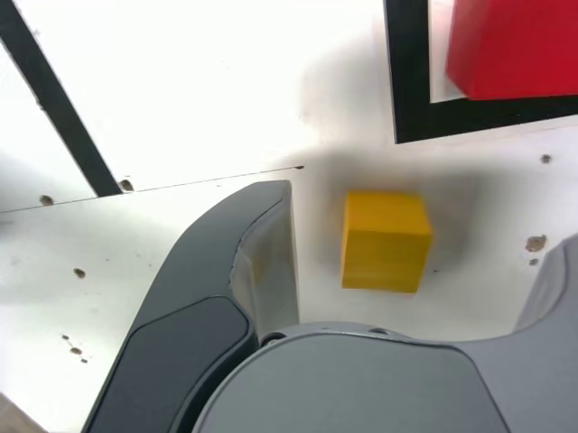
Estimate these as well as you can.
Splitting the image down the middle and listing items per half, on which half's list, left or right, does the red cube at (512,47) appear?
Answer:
Right
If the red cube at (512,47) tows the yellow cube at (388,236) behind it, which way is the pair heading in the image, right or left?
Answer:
Right
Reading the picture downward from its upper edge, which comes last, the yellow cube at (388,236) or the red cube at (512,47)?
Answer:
The yellow cube
